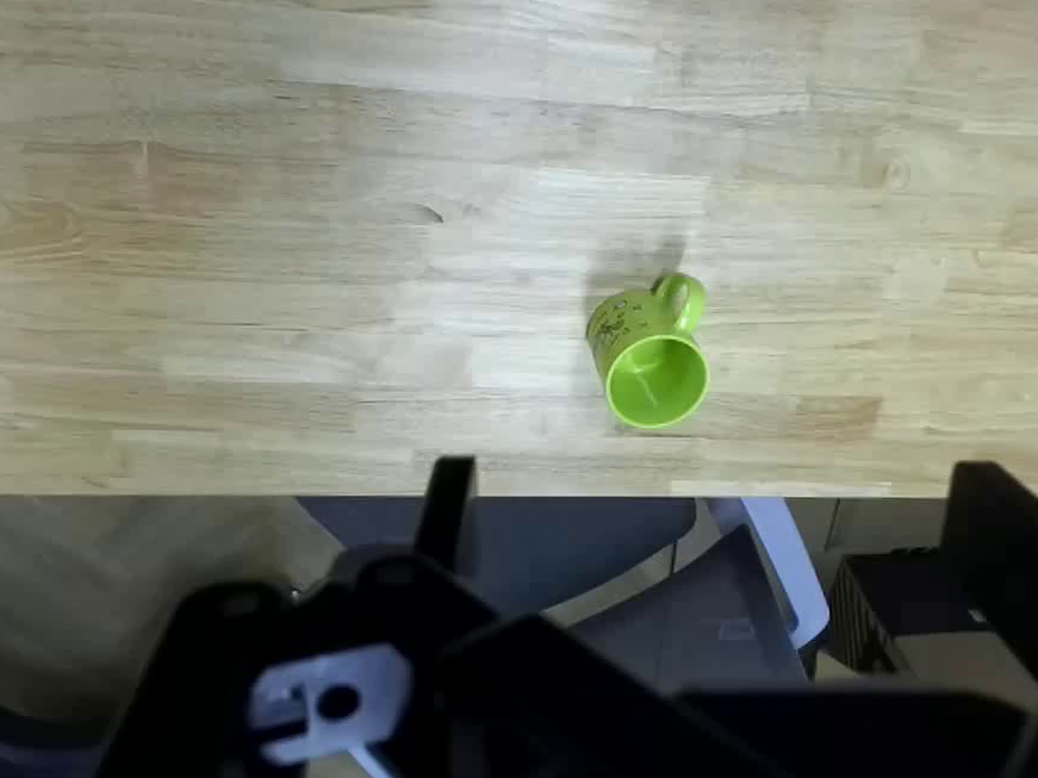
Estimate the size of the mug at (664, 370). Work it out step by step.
Real size: about 11.6 cm
Opposite edges: (637, 290), (681, 420)
Size in the image = sqrt((681 - 637)^2 + (420 - 290)^2) = 137 px
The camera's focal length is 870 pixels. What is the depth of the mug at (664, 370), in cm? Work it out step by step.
Distance = focal length * real size / size in the image = 870 * 11.6 / 137 = 73.7 cm
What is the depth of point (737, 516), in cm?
115.3
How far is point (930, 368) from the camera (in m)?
0.845
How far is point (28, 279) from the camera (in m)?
0.694
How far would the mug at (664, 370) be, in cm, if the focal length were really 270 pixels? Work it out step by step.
Distance = focal length * real size / size in the image = 270 * 11.6 / 137 = 22.9 cm
